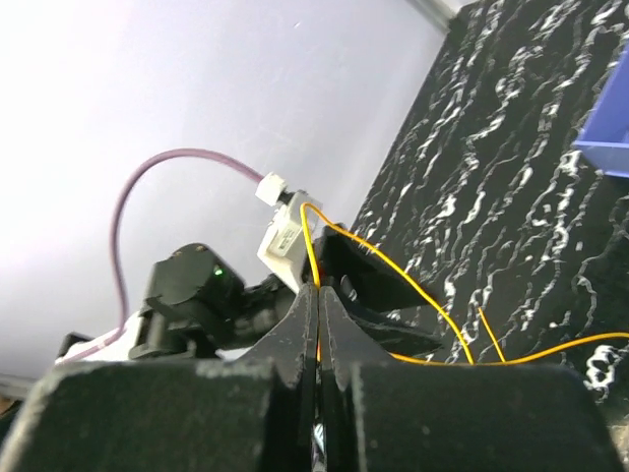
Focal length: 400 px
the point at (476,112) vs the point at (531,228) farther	The point at (476,112)
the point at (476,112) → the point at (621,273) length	367 millimeters
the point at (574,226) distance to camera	458 millimeters
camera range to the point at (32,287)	715 millimeters
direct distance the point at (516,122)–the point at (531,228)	181 millimeters
